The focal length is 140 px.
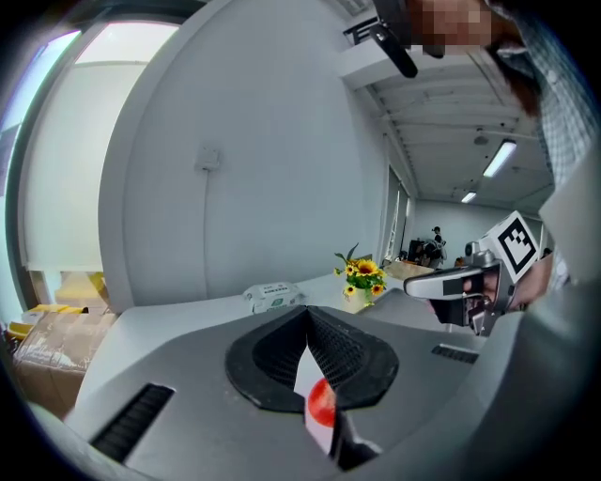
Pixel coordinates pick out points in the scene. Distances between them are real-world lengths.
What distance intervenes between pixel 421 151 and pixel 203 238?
3.338 meters

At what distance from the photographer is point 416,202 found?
4110 mm

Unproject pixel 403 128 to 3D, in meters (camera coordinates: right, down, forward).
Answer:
(1.472, -1.643, 1.489)

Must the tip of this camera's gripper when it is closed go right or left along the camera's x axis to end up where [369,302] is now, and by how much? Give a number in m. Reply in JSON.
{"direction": "right", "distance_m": 0.200}

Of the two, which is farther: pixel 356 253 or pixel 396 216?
pixel 396 216

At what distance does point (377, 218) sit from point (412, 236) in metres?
3.899

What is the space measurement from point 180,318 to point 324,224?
845 mm

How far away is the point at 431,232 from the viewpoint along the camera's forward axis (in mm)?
3790

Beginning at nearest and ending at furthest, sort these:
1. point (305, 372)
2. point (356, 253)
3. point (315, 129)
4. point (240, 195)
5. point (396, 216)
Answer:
point (305, 372)
point (240, 195)
point (315, 129)
point (356, 253)
point (396, 216)

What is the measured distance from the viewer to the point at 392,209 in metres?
2.819

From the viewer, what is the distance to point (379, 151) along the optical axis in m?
1.464

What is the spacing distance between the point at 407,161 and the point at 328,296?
312.4 centimetres

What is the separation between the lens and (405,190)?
3397 mm

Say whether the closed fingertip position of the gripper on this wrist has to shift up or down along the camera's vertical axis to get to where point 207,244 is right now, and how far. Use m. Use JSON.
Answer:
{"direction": "up", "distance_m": 0.037}

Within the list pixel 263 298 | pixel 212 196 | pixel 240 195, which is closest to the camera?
pixel 263 298

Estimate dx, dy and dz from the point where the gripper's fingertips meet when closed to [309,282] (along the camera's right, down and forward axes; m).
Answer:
(0.025, 0.147, 0.550)

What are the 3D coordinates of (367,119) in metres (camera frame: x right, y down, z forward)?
(0.693, -1.287, 1.165)

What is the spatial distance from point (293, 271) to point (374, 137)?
168.9 centimetres

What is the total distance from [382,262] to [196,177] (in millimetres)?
3552

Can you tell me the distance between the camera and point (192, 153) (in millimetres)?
373

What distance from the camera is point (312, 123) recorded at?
69.8 cm

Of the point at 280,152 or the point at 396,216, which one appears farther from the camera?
the point at 396,216

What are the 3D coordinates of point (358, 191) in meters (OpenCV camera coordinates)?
(0.489, -0.433, 1.165)

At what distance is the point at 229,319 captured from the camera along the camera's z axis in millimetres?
346

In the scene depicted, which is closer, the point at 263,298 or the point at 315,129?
the point at 263,298

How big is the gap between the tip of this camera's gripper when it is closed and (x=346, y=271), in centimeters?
36.4

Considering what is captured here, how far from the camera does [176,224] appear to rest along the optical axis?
384mm
